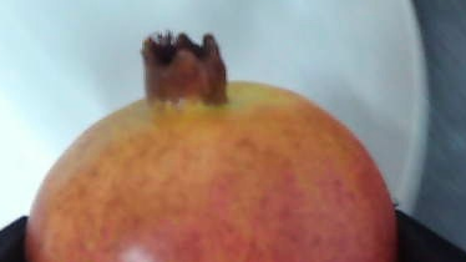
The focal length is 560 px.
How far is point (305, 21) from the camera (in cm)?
19.7
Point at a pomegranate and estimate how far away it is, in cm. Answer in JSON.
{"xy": [212, 242], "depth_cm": 8.7}
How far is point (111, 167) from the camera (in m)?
0.10
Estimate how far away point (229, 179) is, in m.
0.09
